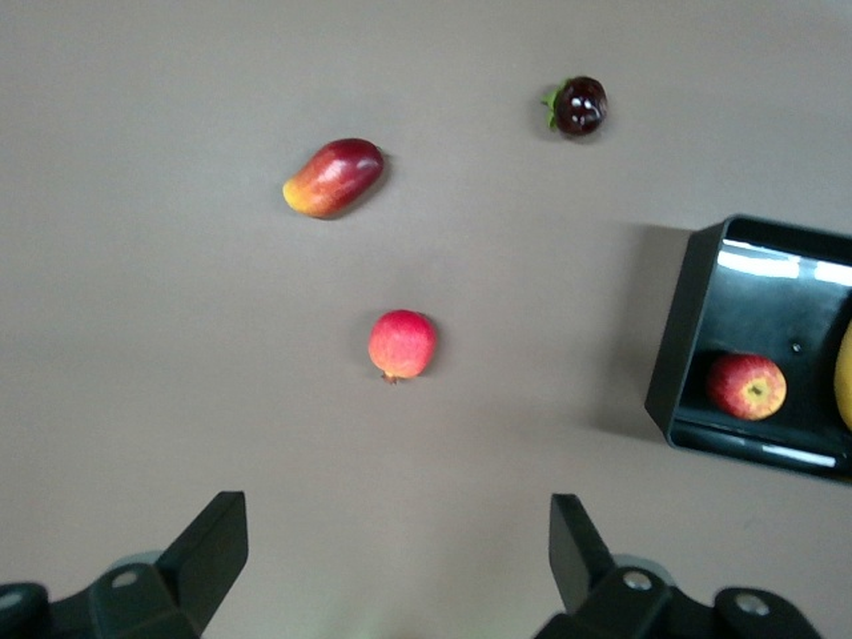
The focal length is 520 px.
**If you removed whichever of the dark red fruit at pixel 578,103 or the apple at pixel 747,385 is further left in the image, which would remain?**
the apple

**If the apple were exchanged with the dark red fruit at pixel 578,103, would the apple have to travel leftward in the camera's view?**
yes

